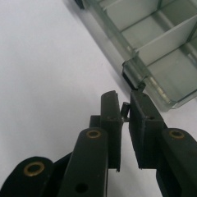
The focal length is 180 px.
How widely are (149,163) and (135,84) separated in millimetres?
78

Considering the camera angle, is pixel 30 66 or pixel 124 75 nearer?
pixel 124 75

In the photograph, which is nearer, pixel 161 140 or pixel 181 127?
pixel 161 140

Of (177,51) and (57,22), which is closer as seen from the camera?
(177,51)

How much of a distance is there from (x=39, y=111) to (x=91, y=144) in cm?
12.5

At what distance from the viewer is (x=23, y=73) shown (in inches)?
7.66

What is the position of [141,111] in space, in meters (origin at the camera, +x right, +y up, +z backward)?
(0.020, -0.006, -0.083)

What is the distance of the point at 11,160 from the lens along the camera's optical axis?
0.560 ft

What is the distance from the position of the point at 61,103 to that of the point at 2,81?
0.07m

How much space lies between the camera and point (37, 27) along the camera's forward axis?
0.685 feet

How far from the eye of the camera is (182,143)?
0.214 feet

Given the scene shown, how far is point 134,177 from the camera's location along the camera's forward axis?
0.488 ft

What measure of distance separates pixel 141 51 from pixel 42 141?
4.76 inches

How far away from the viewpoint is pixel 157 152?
7.5cm

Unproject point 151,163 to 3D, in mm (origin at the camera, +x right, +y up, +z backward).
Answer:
(24, -29, -78)

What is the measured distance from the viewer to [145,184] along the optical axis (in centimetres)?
14.6

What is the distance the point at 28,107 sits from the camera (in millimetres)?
183

